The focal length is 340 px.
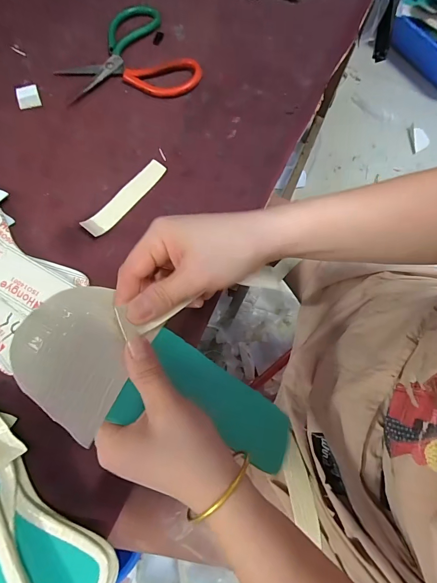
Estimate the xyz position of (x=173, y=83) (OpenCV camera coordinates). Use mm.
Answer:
(-62, -283, 455)

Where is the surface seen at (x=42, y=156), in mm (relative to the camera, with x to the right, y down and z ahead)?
(-220, -169, 420)

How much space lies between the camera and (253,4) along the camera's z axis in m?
0.498

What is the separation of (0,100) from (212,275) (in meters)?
0.440

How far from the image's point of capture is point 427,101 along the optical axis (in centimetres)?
128.9

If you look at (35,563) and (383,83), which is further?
(383,83)

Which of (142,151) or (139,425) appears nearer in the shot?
(139,425)

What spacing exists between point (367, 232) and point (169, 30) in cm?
43.5

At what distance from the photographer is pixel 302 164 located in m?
1.074

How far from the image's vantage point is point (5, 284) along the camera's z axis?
13.95 inches

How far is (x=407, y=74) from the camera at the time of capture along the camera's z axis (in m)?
1.277

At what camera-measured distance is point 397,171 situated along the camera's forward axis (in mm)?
1219

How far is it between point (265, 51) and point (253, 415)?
0.467 meters

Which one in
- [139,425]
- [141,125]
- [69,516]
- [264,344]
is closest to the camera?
[139,425]

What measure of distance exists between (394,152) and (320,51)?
92.5cm

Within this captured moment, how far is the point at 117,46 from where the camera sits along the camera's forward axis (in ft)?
1.505

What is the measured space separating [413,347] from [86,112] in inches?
18.43

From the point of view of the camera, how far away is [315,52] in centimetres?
47.7

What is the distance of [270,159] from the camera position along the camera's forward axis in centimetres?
43.1

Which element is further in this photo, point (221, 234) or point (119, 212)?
point (119, 212)

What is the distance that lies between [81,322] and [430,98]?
159.1 centimetres

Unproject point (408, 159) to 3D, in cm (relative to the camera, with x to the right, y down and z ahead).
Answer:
(70.4, -48.9, 124.0)

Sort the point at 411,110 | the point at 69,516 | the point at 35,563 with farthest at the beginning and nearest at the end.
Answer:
the point at 411,110 > the point at 69,516 > the point at 35,563
